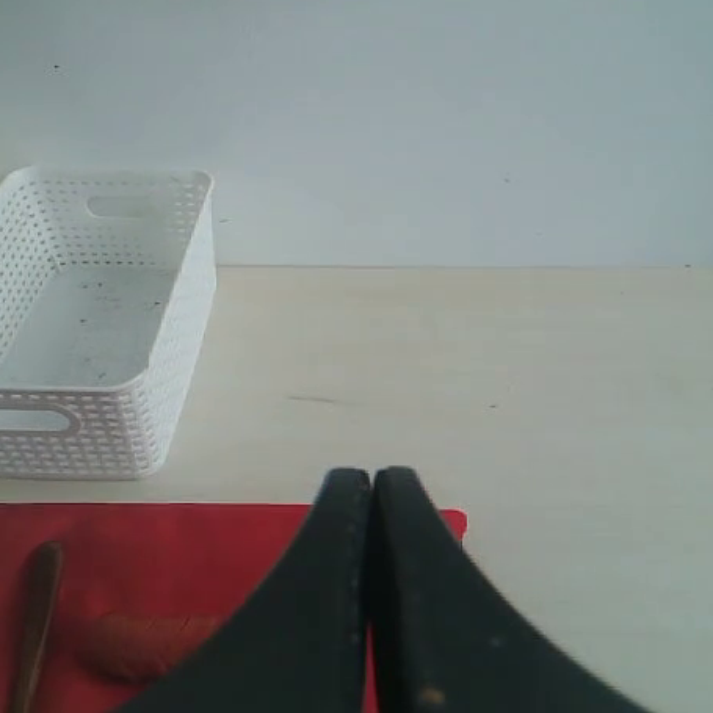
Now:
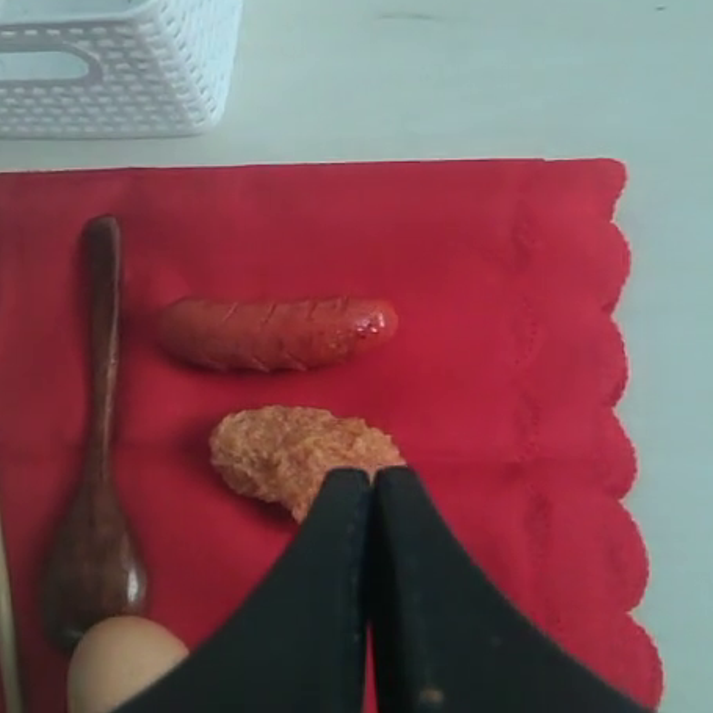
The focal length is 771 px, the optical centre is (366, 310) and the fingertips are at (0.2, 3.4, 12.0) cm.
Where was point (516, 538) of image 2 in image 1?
out of view
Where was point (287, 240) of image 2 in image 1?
[204, 565]
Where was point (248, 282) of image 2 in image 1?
[167, 600]
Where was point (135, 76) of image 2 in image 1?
[104, 431]
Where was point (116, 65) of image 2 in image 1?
[92, 423]
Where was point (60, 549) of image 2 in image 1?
out of view
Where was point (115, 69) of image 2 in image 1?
[89, 426]
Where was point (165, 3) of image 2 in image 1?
[141, 382]
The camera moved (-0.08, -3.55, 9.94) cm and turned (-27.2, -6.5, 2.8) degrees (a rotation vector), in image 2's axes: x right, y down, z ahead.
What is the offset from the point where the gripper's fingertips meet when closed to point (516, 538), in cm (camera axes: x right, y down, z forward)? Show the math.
Same point in image 1: out of view, so can't triangulate
Estimated depth ≈ 27.9 cm
Right of the camera = (x - centre x) · depth / focal length = (516 - 366) · 27.9 / 771 = 5.4 cm
Down from the camera = (y - centre y) · depth / focal length = (538 - 310) · 27.9 / 771 = 8.3 cm
From the fingertips = (right, down, depth) - fingertips = (5.4, 8.3, 27.9) - (0.2, 3.4, 12.0) = (5.2, 4.9, 15.9) cm
Would the fingertips close on that exact spot? no
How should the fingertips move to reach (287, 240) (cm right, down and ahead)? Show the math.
Same point in image 1: (204, 565)
Lens distortion: small
Without the rotation = (204, 565) rotated by (27.2, 6.5, -2.8) degrees = (303, 193)
Shift in y = 193 - 240 = -47 px
Pixels from centre = 193 - 310 = -117 px
Depth = (focal length · move down - pixels from centre · move ahead) / shift = (771 · (-3.55) - (-117) · 9.94) / (-47) = (-2737.05 - (-1162.98)) / (-47) = -1574.07 / (-47) = 33.5 cm
Right of the camera = (x - centre x) · depth / focal length = (287 - 366) · 33.5 / 771 = -3.4 cm
Down from the camera = (y - centre y) · depth / focal length = (240 - 310) · 33.5 / 771 = -3.0 cm
From the fingertips = (right, down, depth) - fingertips = (-3.4, -3.0, 33.5) - (0.2, 3.4, 12.0) = (-3.6, -6.4, 21.5) cm
Would the fingertips close on that exact spot? no
